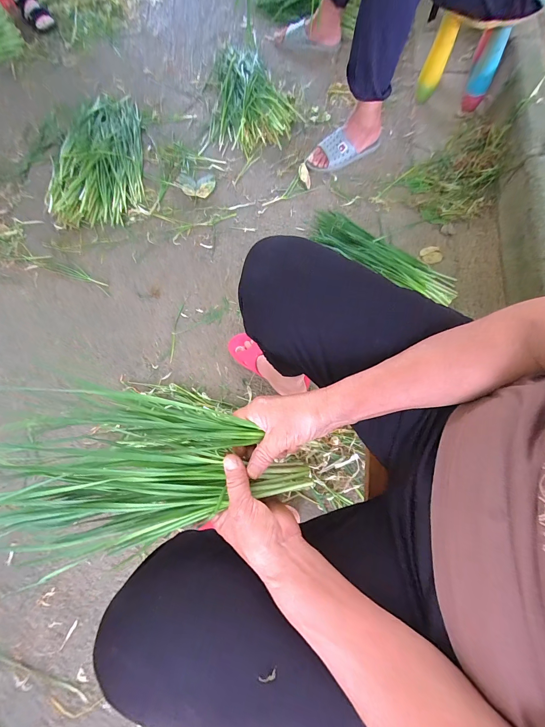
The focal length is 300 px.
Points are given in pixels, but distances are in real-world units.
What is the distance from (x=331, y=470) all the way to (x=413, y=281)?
518mm

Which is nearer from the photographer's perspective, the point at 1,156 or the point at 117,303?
the point at 117,303

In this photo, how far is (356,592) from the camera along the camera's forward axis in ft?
0.892

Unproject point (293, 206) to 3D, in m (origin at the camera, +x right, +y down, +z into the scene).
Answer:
(0.066, -0.485, 0.941)

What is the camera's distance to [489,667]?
222 millimetres

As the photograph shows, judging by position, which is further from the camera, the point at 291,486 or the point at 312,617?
the point at 291,486

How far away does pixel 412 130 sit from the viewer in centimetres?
89.1

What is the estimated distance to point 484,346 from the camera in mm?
291

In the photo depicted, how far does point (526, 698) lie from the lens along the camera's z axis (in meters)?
0.201

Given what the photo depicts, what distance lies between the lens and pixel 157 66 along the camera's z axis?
106.2 cm

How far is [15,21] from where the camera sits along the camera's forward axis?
1.153m

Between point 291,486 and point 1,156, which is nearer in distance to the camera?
point 291,486

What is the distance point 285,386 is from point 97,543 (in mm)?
469

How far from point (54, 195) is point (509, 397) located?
119.2 centimetres

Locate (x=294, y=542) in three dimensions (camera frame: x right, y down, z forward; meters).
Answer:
(0.021, 0.171, 0.288)

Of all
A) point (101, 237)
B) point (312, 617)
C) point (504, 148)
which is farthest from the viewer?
point (101, 237)

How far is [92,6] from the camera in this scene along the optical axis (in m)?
1.138

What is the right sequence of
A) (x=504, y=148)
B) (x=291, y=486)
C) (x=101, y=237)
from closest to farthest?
(x=291, y=486) → (x=504, y=148) → (x=101, y=237)

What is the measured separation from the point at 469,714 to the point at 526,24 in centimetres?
126.1

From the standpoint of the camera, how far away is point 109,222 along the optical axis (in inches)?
36.99

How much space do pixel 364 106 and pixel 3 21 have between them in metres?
1.303

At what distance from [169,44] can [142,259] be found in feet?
2.738

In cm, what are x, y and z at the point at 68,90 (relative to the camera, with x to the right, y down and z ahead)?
(-72.2, -96.3, 108.2)
